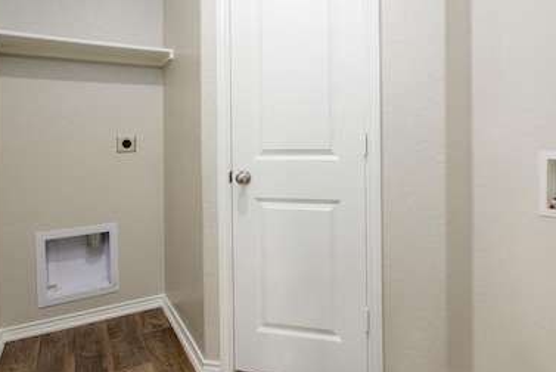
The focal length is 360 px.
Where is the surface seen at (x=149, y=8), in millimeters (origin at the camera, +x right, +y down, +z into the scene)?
(-850, -1189, 2287)

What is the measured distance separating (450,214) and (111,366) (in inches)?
68.4

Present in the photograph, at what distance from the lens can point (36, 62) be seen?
2.03 meters

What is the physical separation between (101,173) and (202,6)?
1.27 metres

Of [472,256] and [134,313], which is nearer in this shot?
[472,256]

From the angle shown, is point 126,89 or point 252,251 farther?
point 126,89

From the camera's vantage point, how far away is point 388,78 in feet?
4.59

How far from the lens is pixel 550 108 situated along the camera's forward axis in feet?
3.97

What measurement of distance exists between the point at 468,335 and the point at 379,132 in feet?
3.03

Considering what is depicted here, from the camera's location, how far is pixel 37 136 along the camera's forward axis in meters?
2.08

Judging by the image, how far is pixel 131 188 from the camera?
2355 mm

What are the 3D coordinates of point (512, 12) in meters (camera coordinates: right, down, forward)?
(0.89, -0.66, 1.27)

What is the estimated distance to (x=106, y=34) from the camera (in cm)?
220

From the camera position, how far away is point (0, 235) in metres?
2.07

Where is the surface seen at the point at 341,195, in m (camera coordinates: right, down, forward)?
(0.27, 0.03, 1.52)

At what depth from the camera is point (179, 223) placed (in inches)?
83.7

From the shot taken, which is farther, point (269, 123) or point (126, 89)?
point (126, 89)

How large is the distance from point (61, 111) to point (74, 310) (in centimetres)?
120

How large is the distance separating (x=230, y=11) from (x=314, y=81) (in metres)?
0.50

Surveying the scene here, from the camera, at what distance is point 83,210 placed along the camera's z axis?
2246 millimetres

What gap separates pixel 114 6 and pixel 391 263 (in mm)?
2211
